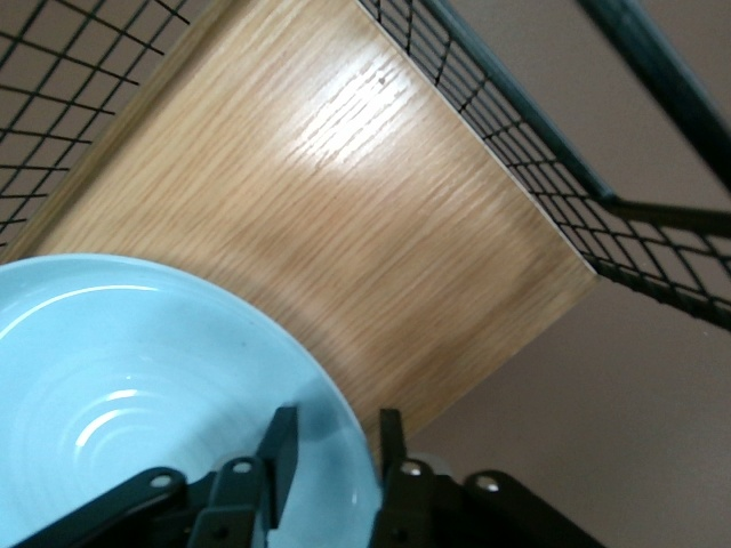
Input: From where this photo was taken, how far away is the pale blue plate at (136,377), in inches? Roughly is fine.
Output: ~6in
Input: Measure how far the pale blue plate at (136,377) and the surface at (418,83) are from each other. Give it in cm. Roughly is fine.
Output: ~14cm
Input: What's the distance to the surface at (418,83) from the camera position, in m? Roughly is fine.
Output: ~0.14m
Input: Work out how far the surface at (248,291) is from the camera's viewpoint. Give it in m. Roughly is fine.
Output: ~0.16m
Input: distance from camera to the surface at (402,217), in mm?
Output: ~149mm
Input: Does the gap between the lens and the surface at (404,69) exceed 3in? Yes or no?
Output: yes
